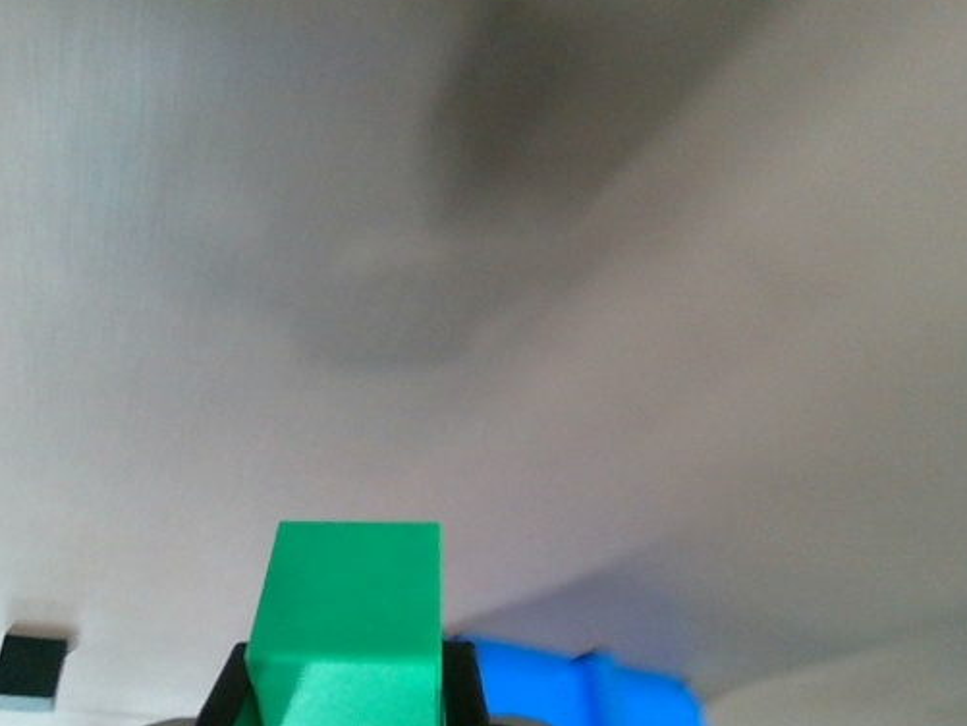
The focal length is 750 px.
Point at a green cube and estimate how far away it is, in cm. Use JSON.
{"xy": [344, 649], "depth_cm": 13.6}
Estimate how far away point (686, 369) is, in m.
0.25
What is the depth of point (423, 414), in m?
0.27
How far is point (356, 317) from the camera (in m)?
0.23
